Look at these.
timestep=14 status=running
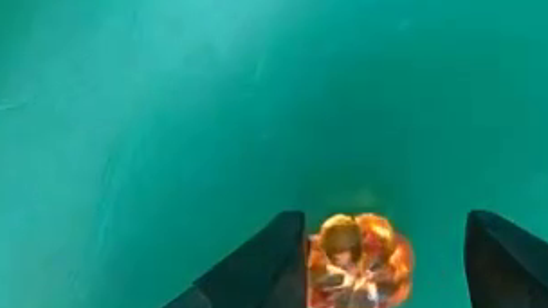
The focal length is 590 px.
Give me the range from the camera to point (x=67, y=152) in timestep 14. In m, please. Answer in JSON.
{"answer_m": 0.120}
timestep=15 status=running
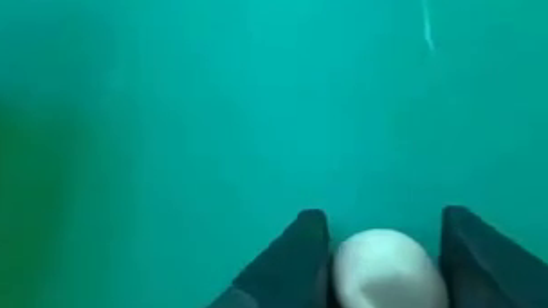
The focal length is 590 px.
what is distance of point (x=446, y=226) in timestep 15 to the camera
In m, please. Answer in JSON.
{"answer_m": 0.098}
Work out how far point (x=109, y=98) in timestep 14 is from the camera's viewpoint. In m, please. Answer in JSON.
{"answer_m": 0.116}
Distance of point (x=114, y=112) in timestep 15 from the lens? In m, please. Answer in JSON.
{"answer_m": 0.130}
